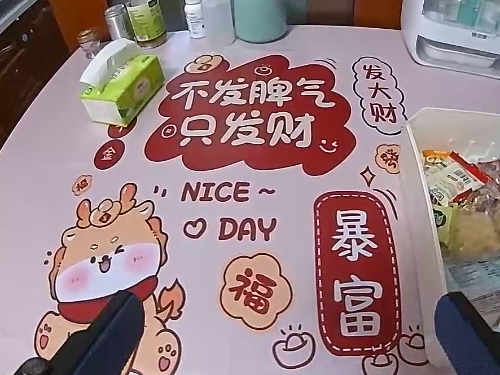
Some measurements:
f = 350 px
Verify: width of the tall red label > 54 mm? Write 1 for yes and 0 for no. 1
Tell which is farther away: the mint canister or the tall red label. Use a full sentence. Given the mint canister and the tall red label, the farther one from the lens is the mint canister.
